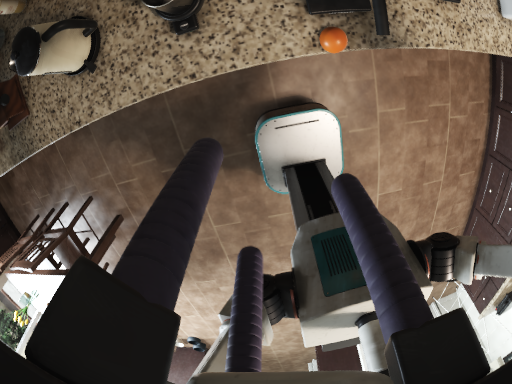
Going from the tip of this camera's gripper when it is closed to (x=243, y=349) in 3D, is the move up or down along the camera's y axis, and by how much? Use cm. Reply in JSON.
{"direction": "down", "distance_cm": 6.8}

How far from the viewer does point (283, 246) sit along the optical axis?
2098 millimetres

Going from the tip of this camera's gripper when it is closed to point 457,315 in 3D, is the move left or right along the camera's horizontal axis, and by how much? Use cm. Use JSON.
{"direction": "right", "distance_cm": 4.9}

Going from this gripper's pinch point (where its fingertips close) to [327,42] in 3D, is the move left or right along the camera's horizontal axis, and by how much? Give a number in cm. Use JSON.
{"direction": "right", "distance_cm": 16.4}

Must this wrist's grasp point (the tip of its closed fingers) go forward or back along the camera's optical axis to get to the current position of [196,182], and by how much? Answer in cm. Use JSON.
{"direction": "back", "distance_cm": 6.0}

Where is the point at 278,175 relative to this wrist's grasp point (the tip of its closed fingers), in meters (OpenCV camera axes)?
(0.127, -0.101, 1.303)

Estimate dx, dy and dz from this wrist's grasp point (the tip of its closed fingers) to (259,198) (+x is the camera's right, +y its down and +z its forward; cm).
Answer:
(1.9, 4.6, 169.7)

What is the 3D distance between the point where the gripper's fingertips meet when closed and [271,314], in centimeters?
45.3

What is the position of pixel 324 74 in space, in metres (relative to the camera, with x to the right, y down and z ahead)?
(0.428, -0.735, 1.361)

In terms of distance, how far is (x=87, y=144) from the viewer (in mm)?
1585

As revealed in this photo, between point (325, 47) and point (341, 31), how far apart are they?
0.059m

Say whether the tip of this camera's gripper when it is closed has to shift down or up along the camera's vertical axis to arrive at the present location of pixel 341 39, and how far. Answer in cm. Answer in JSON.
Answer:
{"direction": "up", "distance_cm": 36.8}

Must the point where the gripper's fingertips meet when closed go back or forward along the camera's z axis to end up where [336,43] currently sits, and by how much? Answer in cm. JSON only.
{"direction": "forward", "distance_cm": 34.4}

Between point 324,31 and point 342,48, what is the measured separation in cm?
6.1

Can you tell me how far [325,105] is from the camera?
1467mm

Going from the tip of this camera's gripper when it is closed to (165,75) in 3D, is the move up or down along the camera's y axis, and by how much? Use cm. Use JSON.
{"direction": "up", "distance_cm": 30.7}

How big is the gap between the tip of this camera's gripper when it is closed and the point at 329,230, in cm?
51.1

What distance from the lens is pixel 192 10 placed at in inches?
17.33

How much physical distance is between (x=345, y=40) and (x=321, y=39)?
0.194 feet

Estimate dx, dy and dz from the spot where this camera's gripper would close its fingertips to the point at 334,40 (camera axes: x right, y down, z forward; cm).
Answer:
(17.9, -36.3, 34.0)
